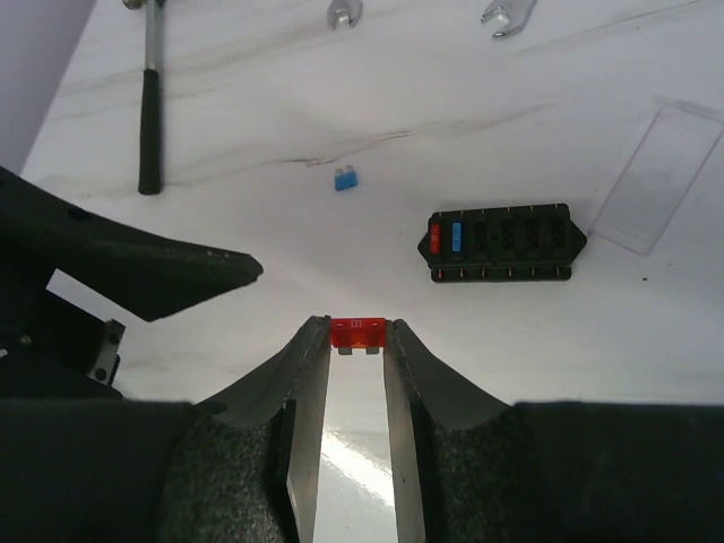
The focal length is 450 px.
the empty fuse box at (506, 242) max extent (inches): 4.4
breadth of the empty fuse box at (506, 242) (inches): 2.0
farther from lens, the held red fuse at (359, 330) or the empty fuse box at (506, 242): empty fuse box
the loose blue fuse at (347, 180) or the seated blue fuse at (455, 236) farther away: loose blue fuse
